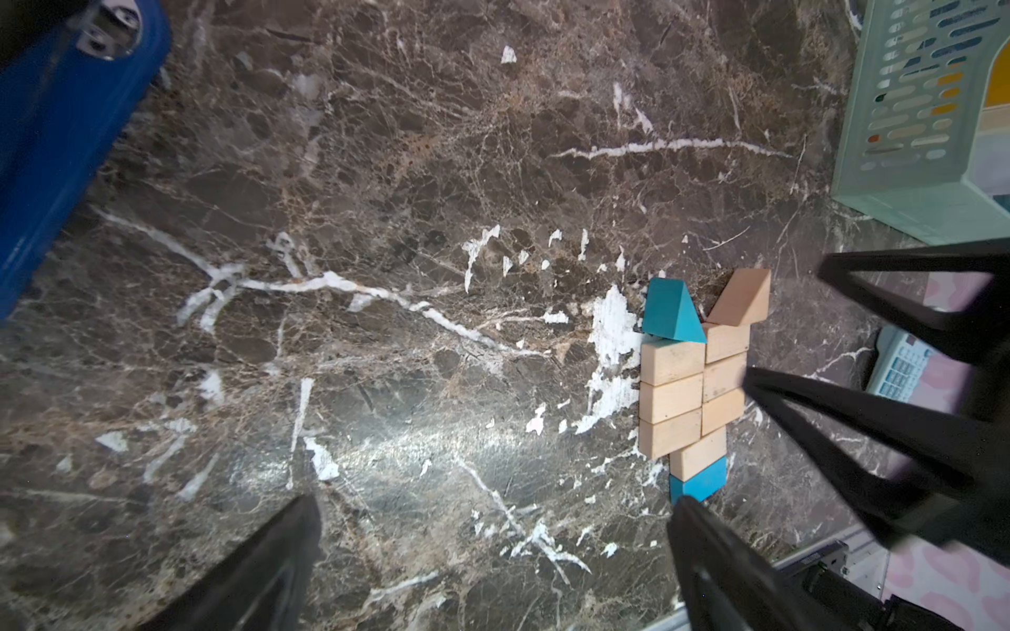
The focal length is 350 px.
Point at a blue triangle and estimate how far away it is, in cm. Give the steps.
Location: (671, 321)
Opposite edges: (673, 339), (681, 281)
Span in pixels = sqrt((681 - 673)^2 + (339 - 281)^2) = 59 px
Physical span: about 4.1 cm
Distance from the camera = focal length * physical span / span in pixels = 350 * 4.1 / 59 = 24.3 cm
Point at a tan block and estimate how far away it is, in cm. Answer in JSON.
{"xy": [664, 401], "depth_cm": 28.2}
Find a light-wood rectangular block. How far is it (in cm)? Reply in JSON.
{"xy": [689, 461], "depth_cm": 30.7}
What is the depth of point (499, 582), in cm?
25.2
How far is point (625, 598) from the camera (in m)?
0.32
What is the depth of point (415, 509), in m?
0.22
